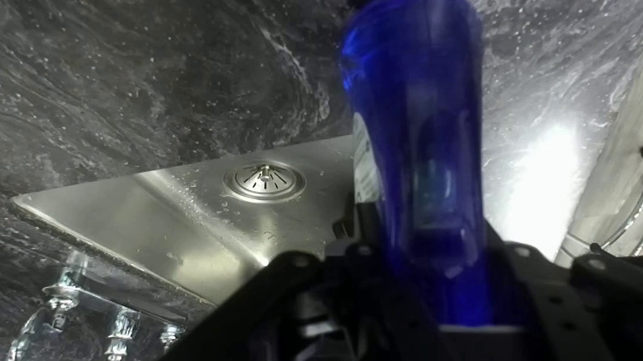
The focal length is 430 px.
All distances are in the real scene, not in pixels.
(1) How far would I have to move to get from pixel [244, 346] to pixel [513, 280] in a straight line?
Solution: Best guess: 69mm.
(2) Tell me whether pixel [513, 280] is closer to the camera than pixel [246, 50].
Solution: Yes.
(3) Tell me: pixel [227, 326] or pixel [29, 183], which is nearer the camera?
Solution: I'd say pixel [227, 326].
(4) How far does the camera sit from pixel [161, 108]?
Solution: Close to 268mm.
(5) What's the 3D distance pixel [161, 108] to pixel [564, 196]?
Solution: My estimate is 318mm.
